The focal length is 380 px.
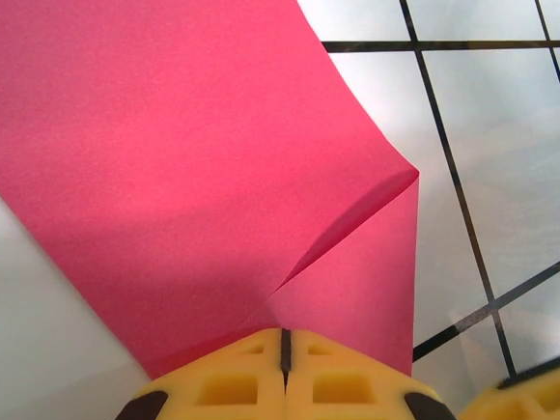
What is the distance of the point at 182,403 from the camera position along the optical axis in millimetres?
61

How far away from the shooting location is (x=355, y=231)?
4.48 inches

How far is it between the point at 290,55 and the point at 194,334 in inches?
3.24

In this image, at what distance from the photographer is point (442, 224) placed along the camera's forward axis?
0.133m

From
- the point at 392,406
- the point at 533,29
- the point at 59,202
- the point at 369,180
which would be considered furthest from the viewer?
the point at 533,29

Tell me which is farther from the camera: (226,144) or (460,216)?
(460,216)

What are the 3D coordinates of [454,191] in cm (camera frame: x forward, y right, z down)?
(13.8, 6.3, -0.7)

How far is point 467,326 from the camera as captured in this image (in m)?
0.130

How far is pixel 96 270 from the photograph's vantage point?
81 millimetres

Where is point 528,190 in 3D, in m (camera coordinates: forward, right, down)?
(0.161, 0.106, -0.008)

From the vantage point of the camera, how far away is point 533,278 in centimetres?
15.3

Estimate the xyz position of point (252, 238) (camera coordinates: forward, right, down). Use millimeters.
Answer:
(99, -7, 7)

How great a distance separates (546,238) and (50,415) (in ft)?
0.600

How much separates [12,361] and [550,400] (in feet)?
0.399

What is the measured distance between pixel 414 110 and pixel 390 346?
8.0 centimetres

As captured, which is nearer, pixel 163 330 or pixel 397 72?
pixel 163 330

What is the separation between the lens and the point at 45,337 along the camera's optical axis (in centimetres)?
7.5

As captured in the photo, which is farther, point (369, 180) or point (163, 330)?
point (369, 180)

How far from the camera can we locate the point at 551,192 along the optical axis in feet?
0.556

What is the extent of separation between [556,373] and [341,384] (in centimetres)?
6.7

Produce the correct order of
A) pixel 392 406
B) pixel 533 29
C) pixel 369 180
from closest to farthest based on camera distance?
pixel 392 406 → pixel 369 180 → pixel 533 29

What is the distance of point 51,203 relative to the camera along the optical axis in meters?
0.079

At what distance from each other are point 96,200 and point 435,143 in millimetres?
113
